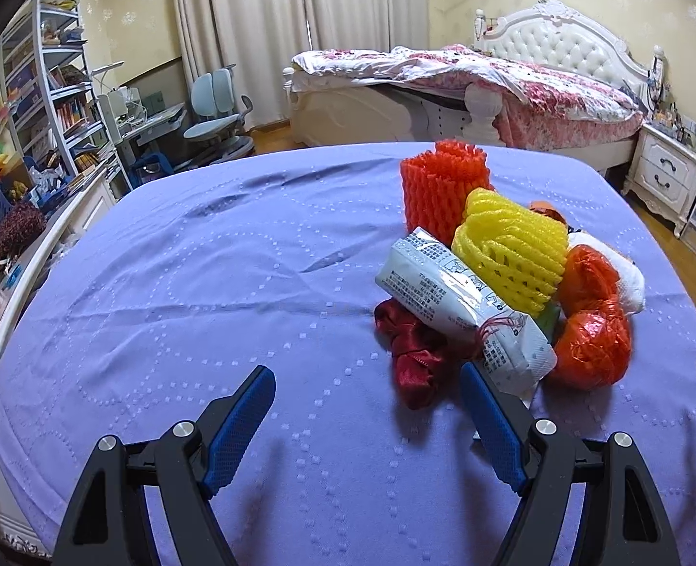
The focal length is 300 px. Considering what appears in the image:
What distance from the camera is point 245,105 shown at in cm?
194.0

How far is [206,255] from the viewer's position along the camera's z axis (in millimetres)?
232

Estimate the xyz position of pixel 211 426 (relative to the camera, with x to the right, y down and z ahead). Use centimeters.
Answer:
(-4.2, 4.3, 7.5)

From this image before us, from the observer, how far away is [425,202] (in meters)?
0.183

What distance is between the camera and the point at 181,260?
0.765 feet

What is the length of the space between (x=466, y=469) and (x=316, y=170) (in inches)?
11.68

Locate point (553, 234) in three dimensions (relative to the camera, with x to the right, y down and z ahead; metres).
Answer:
(0.108, -0.026, 0.129)

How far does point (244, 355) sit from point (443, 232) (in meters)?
0.143

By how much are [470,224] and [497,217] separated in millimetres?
14

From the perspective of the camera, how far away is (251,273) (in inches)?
8.19

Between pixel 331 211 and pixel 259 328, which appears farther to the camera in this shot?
pixel 331 211

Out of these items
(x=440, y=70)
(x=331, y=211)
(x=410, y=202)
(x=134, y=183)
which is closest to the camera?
(x=410, y=202)

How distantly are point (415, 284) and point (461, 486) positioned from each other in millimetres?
95

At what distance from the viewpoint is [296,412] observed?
133 mm

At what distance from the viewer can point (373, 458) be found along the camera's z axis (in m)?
0.114

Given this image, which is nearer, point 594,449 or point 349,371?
point 594,449

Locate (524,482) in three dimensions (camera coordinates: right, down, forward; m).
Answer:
(0.043, 0.049, 0.051)

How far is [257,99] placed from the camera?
2.282m

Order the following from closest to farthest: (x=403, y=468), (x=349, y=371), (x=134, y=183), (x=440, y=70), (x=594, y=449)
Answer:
(x=594, y=449) < (x=403, y=468) < (x=349, y=371) < (x=440, y=70) < (x=134, y=183)

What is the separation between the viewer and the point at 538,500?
0.041 meters

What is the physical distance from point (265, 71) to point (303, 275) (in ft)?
9.159

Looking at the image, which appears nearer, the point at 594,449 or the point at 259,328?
the point at 594,449

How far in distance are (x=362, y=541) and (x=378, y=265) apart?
0.161 metres
